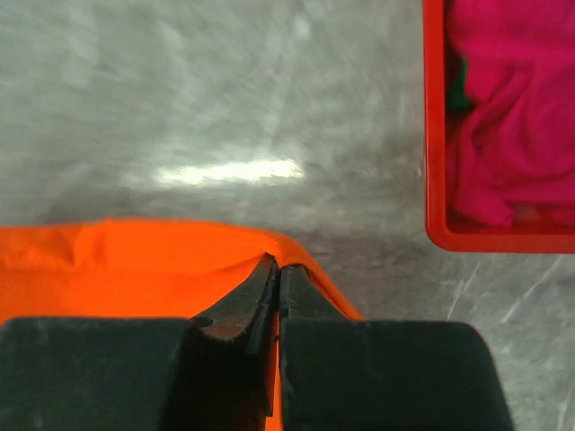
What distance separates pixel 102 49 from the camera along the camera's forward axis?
41.0 centimetres

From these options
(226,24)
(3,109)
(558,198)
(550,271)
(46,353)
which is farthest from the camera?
(3,109)

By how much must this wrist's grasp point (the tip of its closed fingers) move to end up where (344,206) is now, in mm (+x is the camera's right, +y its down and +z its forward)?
(55, -26, 201)

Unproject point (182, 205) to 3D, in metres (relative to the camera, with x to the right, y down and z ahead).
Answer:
(-0.124, -0.010, 0.391)

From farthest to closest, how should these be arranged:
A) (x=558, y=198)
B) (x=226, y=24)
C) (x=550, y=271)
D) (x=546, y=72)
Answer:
1. (x=226, y=24)
2. (x=550, y=271)
3. (x=558, y=198)
4. (x=546, y=72)

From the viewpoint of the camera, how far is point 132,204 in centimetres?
40.6

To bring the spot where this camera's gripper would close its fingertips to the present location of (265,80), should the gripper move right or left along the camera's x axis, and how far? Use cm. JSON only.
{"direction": "left", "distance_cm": 2.5}

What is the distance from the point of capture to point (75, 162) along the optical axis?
1.387 feet

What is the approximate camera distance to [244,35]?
0.37 m

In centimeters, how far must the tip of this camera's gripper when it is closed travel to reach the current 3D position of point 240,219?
23.3

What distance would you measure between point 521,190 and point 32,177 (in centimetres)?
53.7

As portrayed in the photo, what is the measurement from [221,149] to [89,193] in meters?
0.18

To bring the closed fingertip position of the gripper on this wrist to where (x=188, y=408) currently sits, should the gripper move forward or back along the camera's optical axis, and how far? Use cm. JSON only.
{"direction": "back", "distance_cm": 11.4}

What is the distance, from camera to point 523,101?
0.846 feet

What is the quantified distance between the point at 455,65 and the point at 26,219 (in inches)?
20.19

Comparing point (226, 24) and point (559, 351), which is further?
point (226, 24)

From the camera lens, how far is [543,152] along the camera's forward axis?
267mm

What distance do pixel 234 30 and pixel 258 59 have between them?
42 mm

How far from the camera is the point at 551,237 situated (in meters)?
0.24

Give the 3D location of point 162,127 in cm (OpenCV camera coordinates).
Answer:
(-14.9, -9.7, 39.5)

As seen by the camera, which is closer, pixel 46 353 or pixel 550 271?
pixel 46 353

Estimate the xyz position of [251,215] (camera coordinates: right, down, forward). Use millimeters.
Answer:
(-46, 1, 373)

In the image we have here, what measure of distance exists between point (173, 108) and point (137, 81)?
2.25 inches

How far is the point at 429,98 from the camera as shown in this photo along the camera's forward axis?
10.09 inches

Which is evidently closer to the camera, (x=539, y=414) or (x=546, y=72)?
(x=546, y=72)

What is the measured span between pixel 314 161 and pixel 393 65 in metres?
0.12

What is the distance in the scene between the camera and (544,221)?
296 mm
